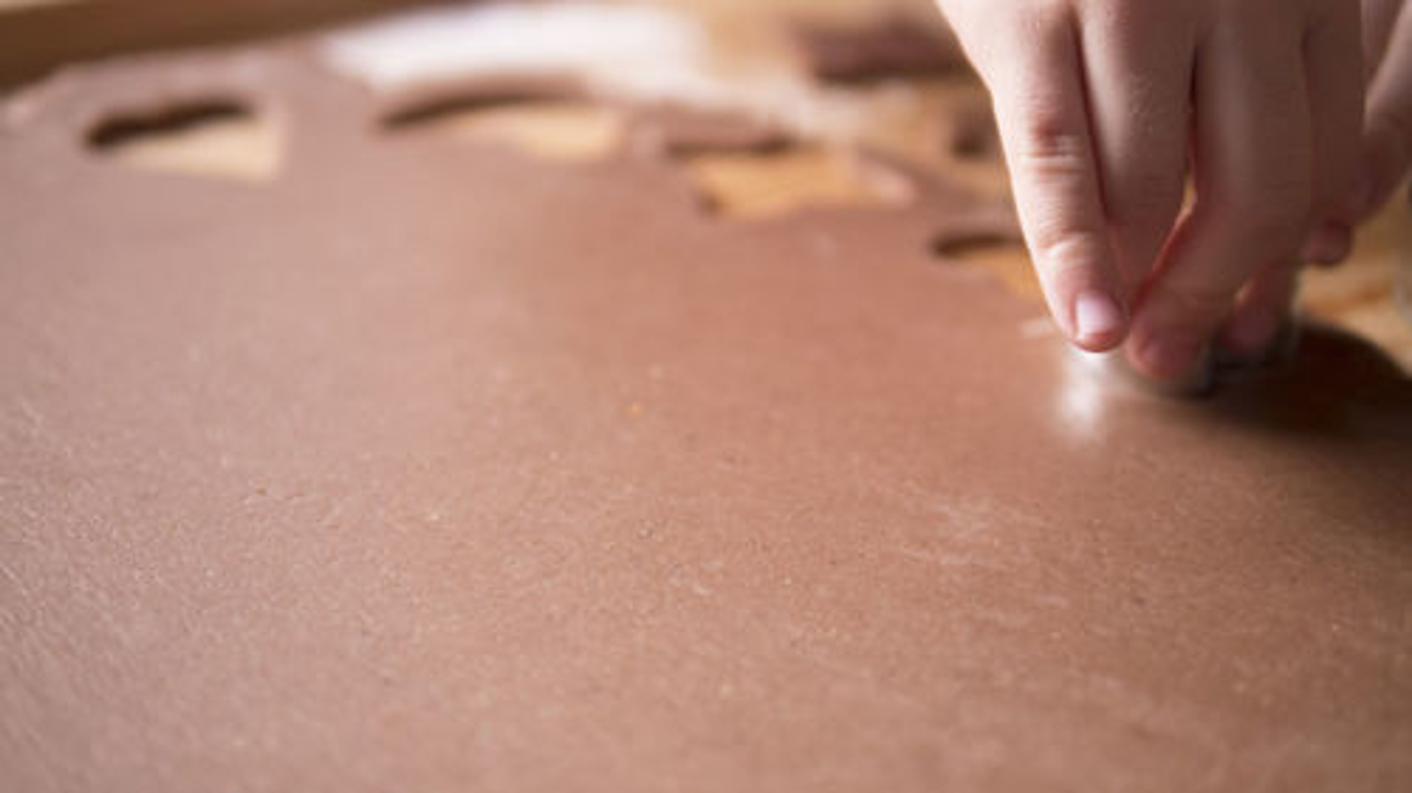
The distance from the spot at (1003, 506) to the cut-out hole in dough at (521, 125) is 16 cm.
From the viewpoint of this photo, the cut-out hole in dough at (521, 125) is 36 cm away.
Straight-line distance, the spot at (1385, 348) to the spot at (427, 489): 15 cm.
